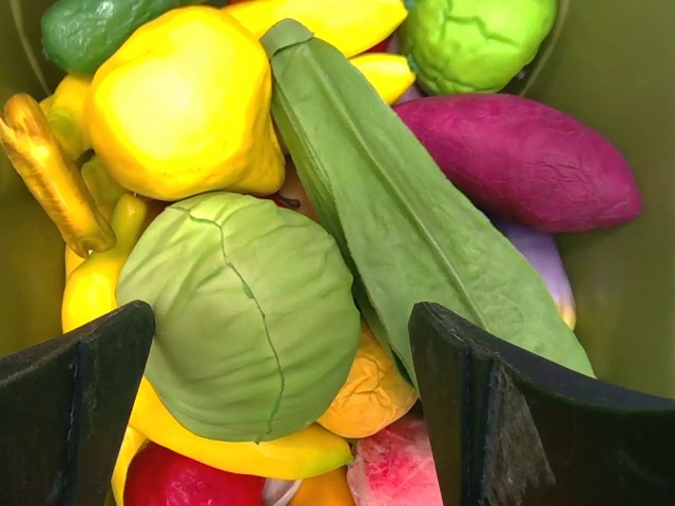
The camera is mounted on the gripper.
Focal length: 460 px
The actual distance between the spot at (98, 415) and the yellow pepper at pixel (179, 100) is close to 3.9 inches.
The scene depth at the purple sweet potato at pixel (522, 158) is 7.5 inches.
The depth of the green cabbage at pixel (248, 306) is 5.5 inches.
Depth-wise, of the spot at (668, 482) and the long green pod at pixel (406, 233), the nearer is the spot at (668, 482).
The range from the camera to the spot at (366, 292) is 6.9 inches.
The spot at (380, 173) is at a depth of 6.6 inches.
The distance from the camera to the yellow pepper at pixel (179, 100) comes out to 5.8 inches.
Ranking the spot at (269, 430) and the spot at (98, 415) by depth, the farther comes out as the spot at (269, 430).
